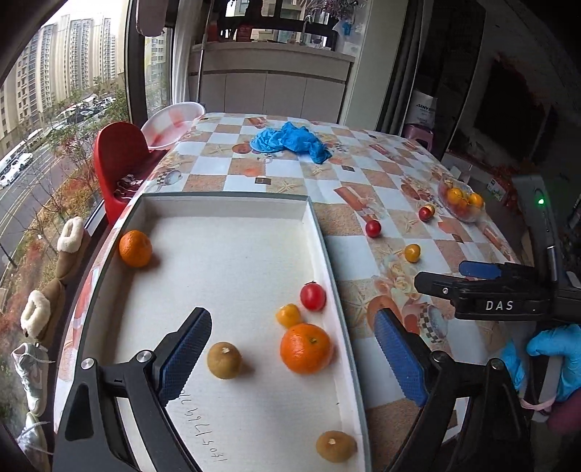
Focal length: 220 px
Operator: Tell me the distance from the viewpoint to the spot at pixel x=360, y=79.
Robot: 46.3 inches
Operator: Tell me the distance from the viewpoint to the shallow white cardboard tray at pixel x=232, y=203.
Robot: 10.1 inches
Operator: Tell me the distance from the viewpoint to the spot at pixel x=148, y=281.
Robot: 7.3 inches
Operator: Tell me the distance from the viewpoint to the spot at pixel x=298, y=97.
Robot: 53.6 inches
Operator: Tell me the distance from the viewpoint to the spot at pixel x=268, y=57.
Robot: 43.3 inches
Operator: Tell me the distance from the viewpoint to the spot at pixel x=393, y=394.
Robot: 6.0 inches
